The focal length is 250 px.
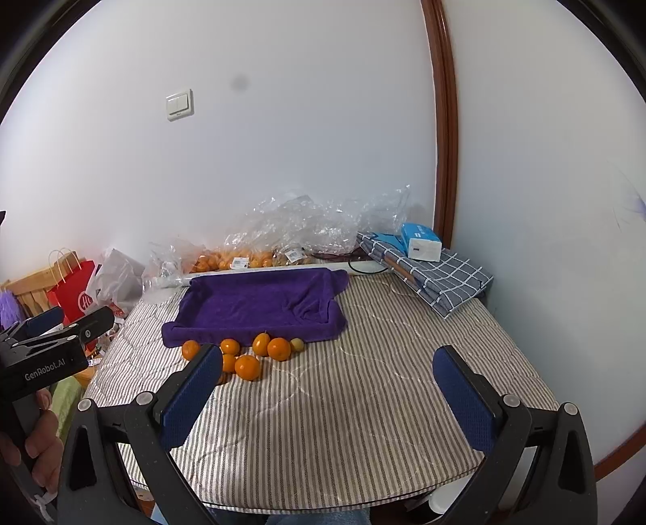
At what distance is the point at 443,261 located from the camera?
602 millimetres

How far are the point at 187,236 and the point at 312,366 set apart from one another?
1.972 feet

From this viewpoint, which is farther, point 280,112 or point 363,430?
point 280,112

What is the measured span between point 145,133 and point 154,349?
2.102 feet

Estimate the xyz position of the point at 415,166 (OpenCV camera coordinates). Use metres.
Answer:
(0.276, -0.340, 0.693)

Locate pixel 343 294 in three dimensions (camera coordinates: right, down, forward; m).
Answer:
(0.037, 0.044, 0.567)

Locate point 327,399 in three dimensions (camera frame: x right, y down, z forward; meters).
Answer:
(0.000, 0.185, 0.338)

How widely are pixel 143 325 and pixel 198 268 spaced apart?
23.6 centimetres

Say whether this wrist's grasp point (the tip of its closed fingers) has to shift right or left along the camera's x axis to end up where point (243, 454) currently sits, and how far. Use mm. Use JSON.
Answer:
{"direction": "left", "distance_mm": 114}

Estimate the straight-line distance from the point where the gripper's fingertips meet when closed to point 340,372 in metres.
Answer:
0.28

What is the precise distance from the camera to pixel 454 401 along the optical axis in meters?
0.08

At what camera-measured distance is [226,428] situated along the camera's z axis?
29.0cm

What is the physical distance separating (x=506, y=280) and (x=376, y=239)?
0.35m

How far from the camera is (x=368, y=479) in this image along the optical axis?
0.23 meters

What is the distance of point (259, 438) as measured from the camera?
11.05 inches

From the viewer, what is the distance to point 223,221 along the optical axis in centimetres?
70.8

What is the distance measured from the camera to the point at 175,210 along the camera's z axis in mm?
667

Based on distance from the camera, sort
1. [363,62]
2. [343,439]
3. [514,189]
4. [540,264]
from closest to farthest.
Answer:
1. [343,439]
2. [540,264]
3. [514,189]
4. [363,62]

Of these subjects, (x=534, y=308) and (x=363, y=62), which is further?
(x=363, y=62)

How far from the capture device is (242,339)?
428 mm

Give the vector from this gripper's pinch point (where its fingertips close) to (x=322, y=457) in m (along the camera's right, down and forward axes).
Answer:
(-0.007, 0.199, 0.128)

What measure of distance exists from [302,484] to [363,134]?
79.2cm

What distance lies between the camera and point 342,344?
43.6 centimetres

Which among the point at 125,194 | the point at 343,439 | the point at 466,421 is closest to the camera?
the point at 466,421

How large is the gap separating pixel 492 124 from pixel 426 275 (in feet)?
1.41

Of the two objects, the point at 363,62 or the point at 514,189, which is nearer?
the point at 514,189

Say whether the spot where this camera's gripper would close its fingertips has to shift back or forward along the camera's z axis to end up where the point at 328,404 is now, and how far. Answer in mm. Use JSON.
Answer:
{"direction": "forward", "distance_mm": 201}
